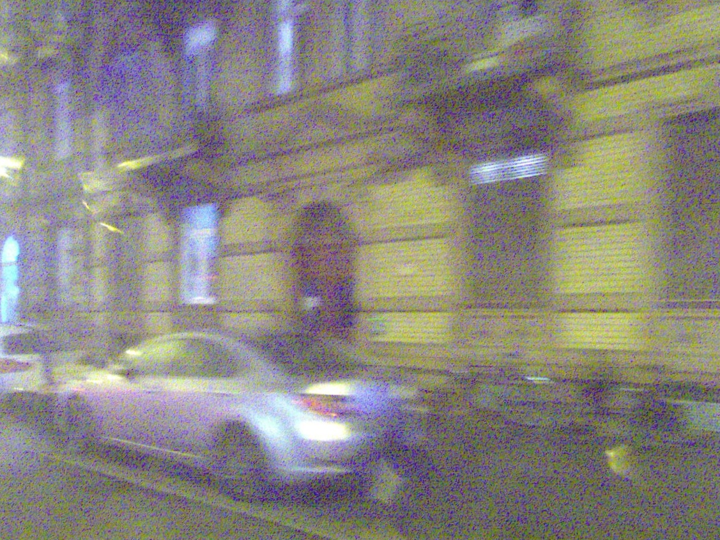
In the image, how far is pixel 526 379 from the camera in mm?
8370

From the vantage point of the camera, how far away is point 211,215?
46.2 ft

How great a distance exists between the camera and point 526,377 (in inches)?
332

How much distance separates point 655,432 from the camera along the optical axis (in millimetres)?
7705

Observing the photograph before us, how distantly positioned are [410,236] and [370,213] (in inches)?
33.5

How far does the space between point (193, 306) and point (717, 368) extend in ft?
29.5

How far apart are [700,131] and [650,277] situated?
5.58 ft

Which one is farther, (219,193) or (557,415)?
(219,193)

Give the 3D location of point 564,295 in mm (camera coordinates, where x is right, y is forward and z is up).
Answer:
(2574, 8494, -327)

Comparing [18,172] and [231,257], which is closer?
[231,257]

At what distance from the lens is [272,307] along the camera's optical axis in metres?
11.4

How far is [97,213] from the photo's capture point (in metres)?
14.8

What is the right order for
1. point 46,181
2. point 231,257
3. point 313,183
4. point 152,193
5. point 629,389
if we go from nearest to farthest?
point 629,389
point 313,183
point 231,257
point 152,193
point 46,181

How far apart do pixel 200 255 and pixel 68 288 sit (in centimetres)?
493

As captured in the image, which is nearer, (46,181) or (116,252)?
(116,252)

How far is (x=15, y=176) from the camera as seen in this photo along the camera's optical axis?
17.1 metres

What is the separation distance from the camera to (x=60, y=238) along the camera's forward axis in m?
16.4

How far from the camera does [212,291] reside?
509 inches

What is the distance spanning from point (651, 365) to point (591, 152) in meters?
2.64

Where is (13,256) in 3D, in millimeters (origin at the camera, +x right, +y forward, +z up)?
(-10659, 18635, 424)

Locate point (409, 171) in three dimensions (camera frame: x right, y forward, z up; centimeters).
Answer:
(73, 997, 144)

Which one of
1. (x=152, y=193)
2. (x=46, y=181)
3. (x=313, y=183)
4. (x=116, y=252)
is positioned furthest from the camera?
(x=46, y=181)

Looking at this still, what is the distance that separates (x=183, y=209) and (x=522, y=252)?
24.3 ft
